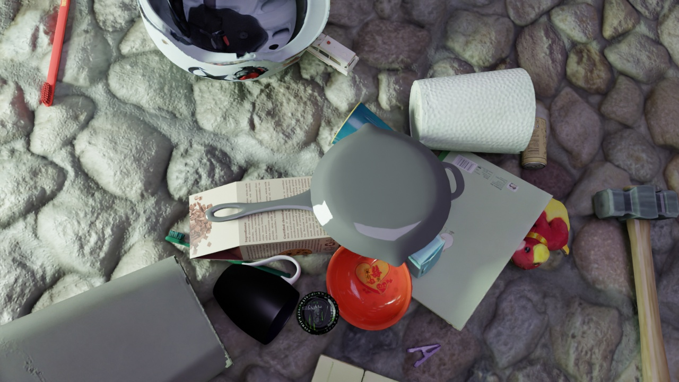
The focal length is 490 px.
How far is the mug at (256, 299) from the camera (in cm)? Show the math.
Edge pixels: (267, 258), (266, 344)
Real size ≈ 12.0 cm
Size in pixels = sqrt((267 - 266)^2 + (344 - 258)^2) = 86 px
Distance from the camera = focal length * real size / size in pixels = 490 * 12.0 / 86 = 68.4 cm
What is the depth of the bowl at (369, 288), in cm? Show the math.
Edge pixels: (326, 288), (412, 288)
Real size ≈ 12.2 cm
Size in pixels = 412 - 326 = 86 px
Distance from the camera = focal length * real size / size in pixels = 490 * 12.2 / 86 = 69.5 cm
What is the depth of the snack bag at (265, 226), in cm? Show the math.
Edge pixels: (190, 256), (338, 244)
Real size ≈ 21.3 cm
Size in pixels = sqrt((338 - 190)^2 + (256 - 244)^2) = 148 px
Distance from the camera = focal length * real size / size in pixels = 490 * 21.3 / 148 = 70.5 cm
